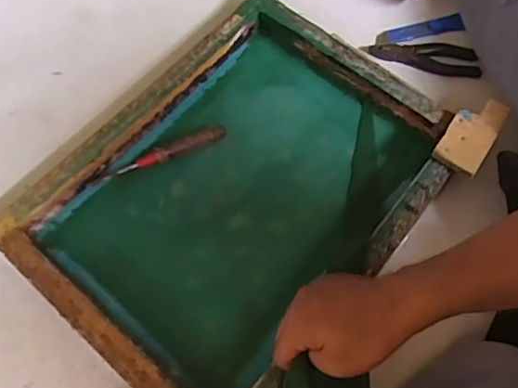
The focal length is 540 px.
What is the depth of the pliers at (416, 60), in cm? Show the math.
Edges: (363, 49), (482, 70)
Real size parallel to the image plane ~ 16.3 cm
Apparent size = sqrt((482 - 363)**2 + (70 - 49)**2) = 121 px
Distance from the camera = focal length * real size / apparent size = 540 * 16.3 / 121 = 72.7 cm
